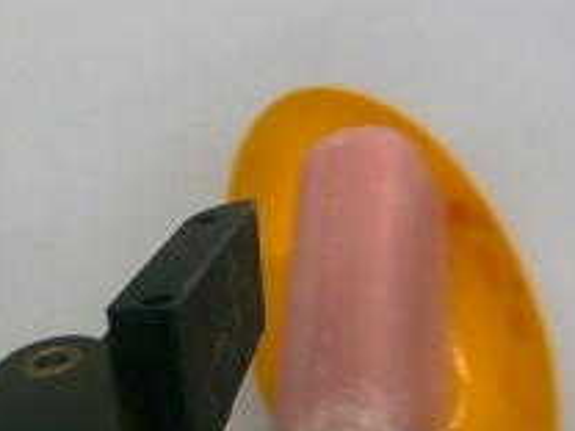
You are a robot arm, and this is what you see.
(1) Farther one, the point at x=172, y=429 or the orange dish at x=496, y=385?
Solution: The orange dish at x=496, y=385.
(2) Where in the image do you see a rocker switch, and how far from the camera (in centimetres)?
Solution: No rocker switch in view, so I can't say.
